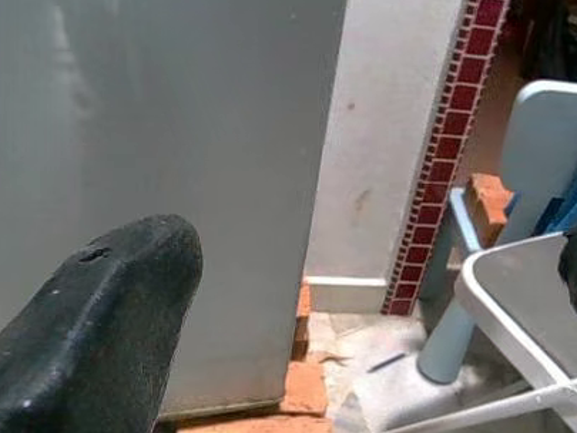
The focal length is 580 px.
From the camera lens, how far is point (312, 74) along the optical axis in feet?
1.716

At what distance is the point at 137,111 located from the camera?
51.0cm

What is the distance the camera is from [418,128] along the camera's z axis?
1.024m

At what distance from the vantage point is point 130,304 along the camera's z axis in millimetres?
76

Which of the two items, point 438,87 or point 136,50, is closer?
point 136,50

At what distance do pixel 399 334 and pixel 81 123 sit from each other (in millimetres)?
873

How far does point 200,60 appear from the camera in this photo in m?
0.495

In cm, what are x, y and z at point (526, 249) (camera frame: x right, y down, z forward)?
(34.2, 4.8, 80.5)

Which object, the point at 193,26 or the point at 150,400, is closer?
the point at 150,400

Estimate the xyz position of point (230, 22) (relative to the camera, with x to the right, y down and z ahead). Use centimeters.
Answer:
(-4.8, -16.1, 48.0)

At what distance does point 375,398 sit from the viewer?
1062 millimetres

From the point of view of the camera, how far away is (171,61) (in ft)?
1.610

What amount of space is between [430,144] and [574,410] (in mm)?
544

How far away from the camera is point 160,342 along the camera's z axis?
8.8 cm

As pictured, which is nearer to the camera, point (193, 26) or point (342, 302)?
point (193, 26)

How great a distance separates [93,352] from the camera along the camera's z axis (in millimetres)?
67

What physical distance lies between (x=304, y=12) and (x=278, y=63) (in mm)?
49

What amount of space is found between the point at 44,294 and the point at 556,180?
893 millimetres

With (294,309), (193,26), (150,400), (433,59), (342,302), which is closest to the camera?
(150,400)

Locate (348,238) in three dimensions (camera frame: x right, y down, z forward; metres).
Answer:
(0.120, 0.043, 1.144)

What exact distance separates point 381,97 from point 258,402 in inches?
21.05

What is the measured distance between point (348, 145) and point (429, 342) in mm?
410

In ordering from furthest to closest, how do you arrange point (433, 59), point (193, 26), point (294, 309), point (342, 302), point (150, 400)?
point (342, 302) → point (433, 59) → point (294, 309) → point (193, 26) → point (150, 400)
